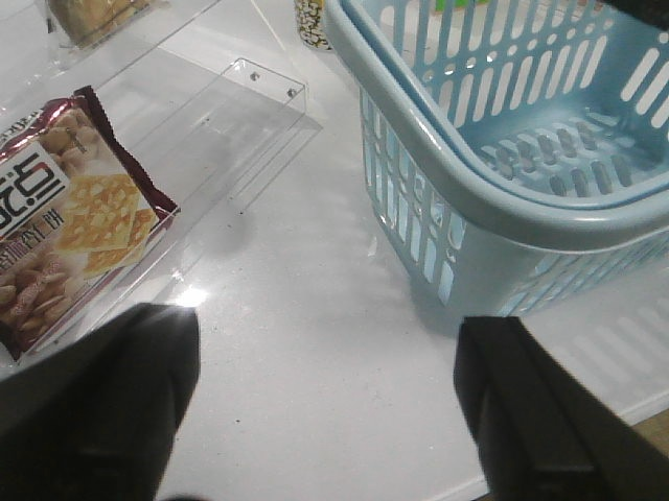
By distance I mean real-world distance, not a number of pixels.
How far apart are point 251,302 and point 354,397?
0.339 feet

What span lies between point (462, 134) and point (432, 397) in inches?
9.35

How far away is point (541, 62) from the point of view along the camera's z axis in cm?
46.8

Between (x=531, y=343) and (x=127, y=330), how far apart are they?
7.6 cm

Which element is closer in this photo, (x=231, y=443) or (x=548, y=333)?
(x=231, y=443)

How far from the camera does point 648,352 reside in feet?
1.175

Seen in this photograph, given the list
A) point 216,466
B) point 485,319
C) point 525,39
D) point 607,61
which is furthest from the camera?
point 607,61

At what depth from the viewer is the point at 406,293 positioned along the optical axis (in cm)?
38.6

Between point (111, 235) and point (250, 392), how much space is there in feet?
0.482

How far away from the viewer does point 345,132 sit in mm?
488

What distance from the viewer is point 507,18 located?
0.398 metres

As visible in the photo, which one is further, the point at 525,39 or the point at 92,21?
the point at 525,39

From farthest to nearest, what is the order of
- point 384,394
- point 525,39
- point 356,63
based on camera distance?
1. point 525,39
2. point 384,394
3. point 356,63

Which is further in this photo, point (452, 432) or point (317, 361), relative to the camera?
point (317, 361)

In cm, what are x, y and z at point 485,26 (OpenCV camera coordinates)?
(11.5, -15.4, 39.7)

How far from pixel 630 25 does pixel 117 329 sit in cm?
48.7

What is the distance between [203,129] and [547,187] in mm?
317

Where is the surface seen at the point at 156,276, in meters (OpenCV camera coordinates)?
(-0.137, 0.037, 0.395)

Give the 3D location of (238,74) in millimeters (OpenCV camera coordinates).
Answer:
(-101, -160, 538)

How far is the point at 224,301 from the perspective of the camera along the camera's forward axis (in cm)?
38.3

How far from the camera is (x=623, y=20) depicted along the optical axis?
17.22 inches

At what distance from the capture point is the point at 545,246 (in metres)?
0.208

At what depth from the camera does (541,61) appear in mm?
467
